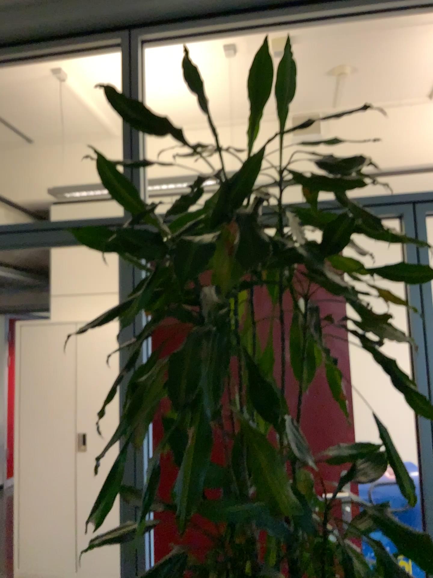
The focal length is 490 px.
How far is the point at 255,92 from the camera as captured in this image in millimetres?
1152

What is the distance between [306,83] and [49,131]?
2175 millimetres

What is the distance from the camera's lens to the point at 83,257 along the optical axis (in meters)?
4.41

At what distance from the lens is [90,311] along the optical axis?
3.92 meters

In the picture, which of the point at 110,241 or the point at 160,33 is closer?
the point at 110,241

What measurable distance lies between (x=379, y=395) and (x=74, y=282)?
2695 millimetres

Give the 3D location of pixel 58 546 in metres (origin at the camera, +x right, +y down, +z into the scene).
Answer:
(-1.13, 1.90, 3.50)

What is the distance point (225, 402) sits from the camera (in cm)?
105

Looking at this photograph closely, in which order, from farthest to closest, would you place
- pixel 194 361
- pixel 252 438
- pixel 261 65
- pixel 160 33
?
1. pixel 160 33
2. pixel 261 65
3. pixel 252 438
4. pixel 194 361

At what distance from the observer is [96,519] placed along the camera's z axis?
0.91 metres

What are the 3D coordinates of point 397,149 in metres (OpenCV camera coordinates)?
(1.47, -1.08, 3.93)

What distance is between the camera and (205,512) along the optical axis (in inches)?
39.5

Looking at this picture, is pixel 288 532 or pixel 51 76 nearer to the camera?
pixel 288 532

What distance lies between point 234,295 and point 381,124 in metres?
3.44

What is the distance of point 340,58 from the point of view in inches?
131

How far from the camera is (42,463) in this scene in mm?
3617

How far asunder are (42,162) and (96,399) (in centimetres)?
234

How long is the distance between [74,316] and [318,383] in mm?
2362

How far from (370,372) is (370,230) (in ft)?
9.91

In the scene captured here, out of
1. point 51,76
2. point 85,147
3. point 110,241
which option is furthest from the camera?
point 85,147

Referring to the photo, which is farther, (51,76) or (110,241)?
(51,76)

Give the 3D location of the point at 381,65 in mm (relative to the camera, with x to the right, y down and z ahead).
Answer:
(1161, -1521, 3400)

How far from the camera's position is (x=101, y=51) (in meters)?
2.15
